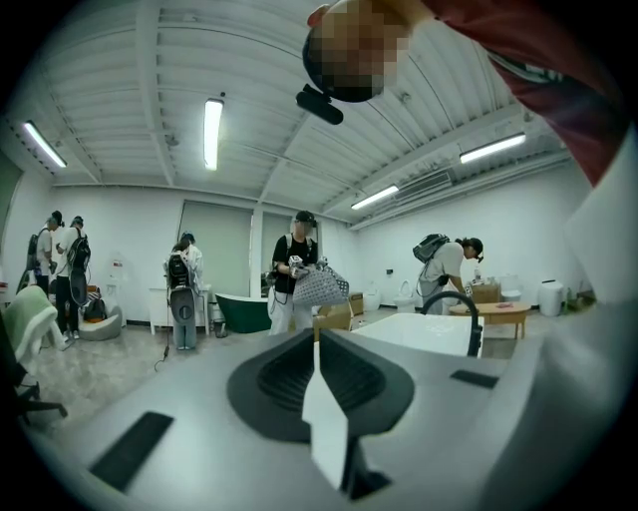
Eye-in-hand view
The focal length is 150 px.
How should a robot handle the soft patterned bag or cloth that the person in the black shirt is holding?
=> It should wait until the person lets go or offers it, then grip a gathered fold gently and support it from below so that it doesn't sag or spill anything.
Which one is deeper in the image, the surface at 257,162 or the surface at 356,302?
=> I think the surface at 356,302.
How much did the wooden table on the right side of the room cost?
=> The photo can't show what the wooden table cost, so I can't tell.
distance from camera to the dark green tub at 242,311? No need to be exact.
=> About 2.2 m.
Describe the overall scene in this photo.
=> This is a wide fisheye view of a bright room with white walls, a white ribbed ceiling and long strip lights. Several people wearing backpacks or similar gear stand around the room, some of them busy at tables. Part of a gripper shows in the foreground, and a person in a red sleeve leans in from the top.
